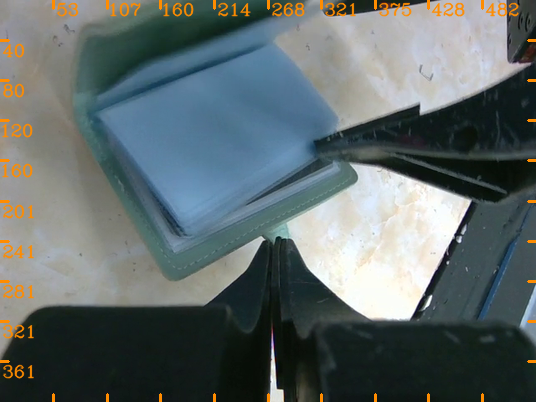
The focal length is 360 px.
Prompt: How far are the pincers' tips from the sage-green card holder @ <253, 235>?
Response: 1.2 cm.

